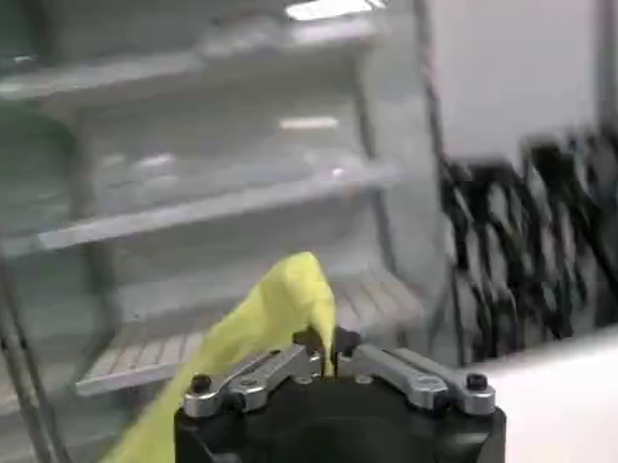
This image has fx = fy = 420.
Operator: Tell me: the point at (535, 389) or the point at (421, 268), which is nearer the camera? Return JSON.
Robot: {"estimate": "point at (535, 389)"}
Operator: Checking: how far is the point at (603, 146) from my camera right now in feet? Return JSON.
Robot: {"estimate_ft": 4.6}
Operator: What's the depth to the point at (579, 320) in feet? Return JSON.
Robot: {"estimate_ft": 4.5}
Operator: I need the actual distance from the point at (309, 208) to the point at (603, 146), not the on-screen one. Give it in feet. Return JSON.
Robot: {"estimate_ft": 3.3}
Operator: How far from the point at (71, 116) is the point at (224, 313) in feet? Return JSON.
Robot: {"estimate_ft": 2.5}
